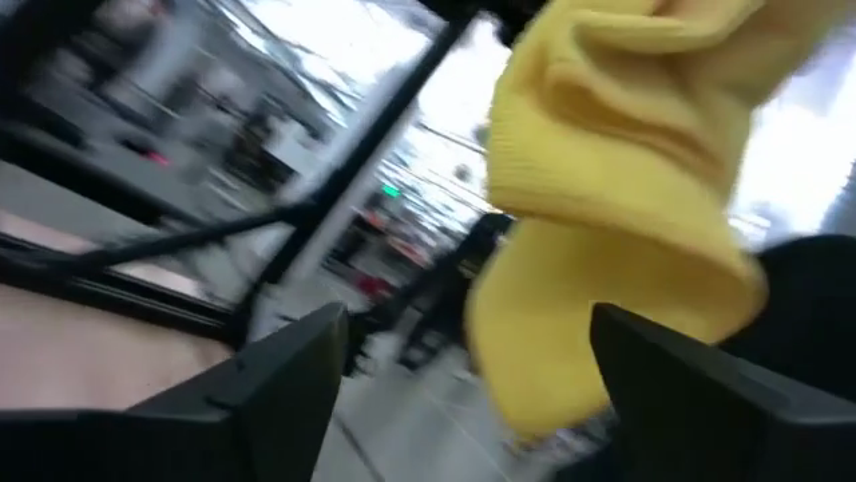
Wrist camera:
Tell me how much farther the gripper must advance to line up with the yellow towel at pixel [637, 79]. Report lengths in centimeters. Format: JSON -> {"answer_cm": 9.5}
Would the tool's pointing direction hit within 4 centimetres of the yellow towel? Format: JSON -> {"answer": false}
